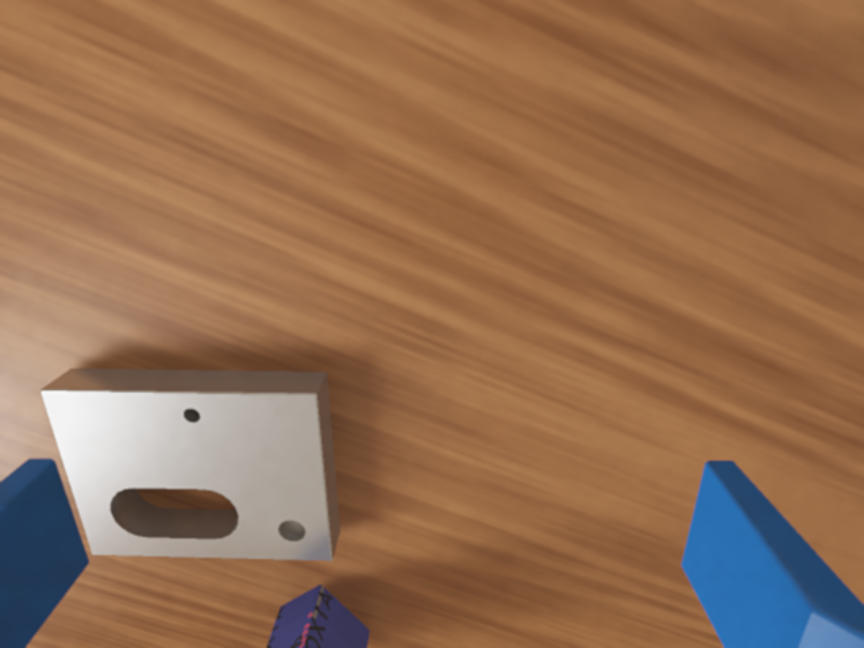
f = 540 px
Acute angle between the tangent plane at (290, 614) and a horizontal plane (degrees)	90
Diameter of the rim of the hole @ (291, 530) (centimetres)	1.0
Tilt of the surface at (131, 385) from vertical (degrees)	2
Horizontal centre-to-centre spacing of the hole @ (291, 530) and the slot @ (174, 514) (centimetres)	4.4
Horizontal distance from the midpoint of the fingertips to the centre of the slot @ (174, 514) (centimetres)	11.6
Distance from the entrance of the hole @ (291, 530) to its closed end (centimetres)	0.4
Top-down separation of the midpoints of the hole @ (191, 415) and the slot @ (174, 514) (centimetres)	4.5
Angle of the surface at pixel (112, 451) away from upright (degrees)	90
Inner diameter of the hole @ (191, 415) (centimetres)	0.6
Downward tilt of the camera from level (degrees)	68
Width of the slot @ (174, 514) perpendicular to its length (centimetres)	2.3
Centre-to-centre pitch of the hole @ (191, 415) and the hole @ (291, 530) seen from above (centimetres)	5.7
